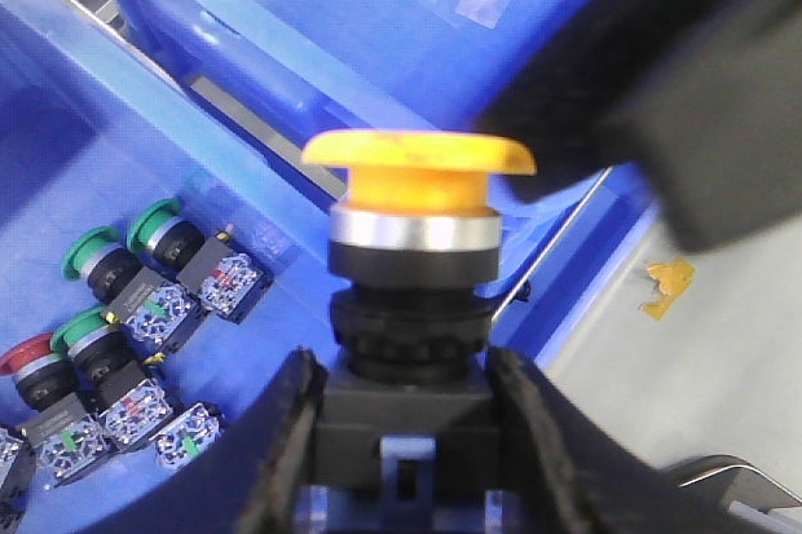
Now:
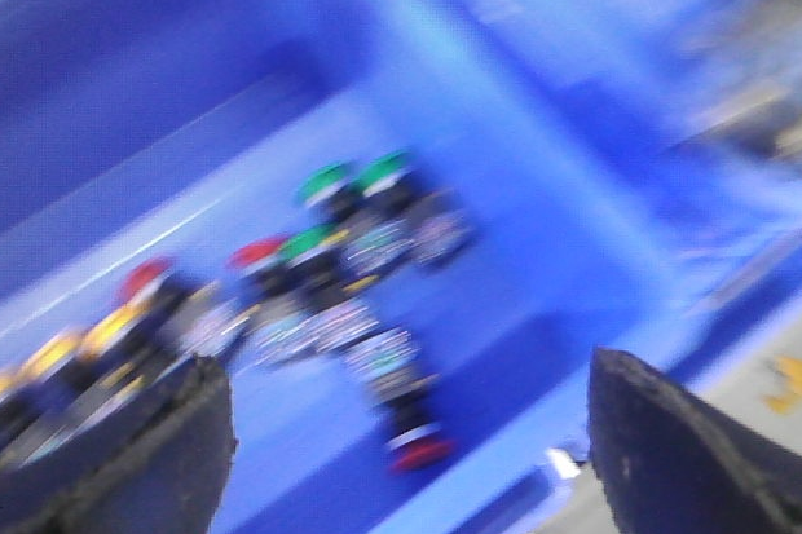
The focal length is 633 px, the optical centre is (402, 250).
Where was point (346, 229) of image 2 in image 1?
[122, 303]
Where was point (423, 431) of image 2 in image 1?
hidden
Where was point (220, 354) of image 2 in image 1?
[7, 485]
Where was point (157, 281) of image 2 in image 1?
out of view
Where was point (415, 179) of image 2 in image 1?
[194, 223]
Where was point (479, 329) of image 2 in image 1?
hidden
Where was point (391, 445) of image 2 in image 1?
hidden
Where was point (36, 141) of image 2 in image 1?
out of view
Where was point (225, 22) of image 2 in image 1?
out of view
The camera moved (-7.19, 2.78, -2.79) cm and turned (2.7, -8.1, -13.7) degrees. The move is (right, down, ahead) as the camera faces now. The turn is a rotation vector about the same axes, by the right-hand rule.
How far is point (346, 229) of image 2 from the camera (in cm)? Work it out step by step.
Same point in image 1: (122, 303)
Lens distortion: small
Corrected for the turn = (122, 303) rotated by (-2.7, 8.1, 13.7) degrees = (214, 275)
Parallax in x = 214 - 346 = -132 px
Pixels from centre = 214 - 402 = -188 px
Depth = (focal length * move right - pixels from centre * move ahead) / parallax = (633 * (-7.19) - (-188) * (-2.79)) / (-132) = (-4551.27 - 524.52) / (-132) = -5075.79 / (-132) = 38.5 cm
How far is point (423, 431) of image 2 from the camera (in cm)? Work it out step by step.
Same point in image 1: hidden, so can't triangulate
Depth by eye ~ 35.4 cm
